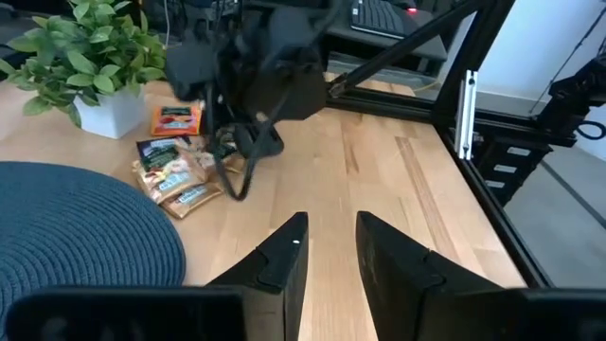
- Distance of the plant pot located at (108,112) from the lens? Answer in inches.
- 14.3 in
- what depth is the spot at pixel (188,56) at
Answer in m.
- 0.294 m
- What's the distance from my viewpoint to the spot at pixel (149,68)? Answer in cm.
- 34.9 cm
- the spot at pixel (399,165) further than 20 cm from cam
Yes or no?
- yes
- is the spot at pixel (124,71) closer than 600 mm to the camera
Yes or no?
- yes
